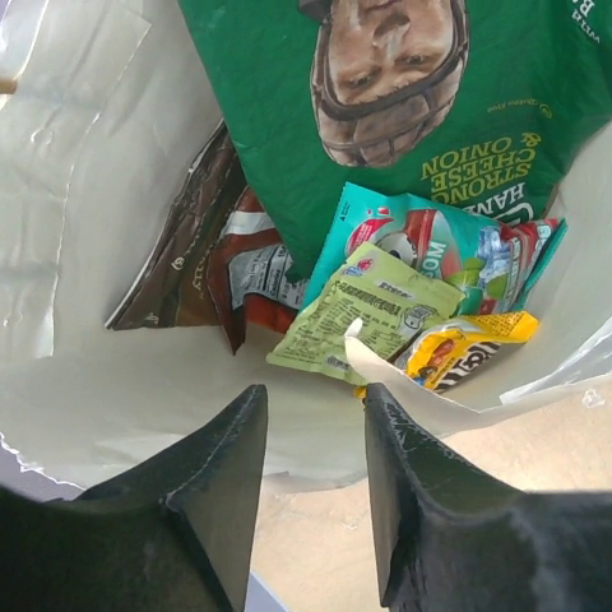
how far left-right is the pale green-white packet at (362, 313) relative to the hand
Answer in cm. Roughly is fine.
Right: 2 centimetres.
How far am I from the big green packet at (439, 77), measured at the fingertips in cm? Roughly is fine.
16 centimetres.
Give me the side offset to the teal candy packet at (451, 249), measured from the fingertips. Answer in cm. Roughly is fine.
Right: 7 centimetres.
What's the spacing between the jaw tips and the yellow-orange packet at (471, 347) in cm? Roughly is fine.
17 centimetres.
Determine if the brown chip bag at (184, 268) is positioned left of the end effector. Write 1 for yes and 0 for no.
1
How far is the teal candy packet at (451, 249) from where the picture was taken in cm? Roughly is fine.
30 centimetres.
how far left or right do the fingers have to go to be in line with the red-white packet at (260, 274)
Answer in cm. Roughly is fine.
Left: 5 centimetres.
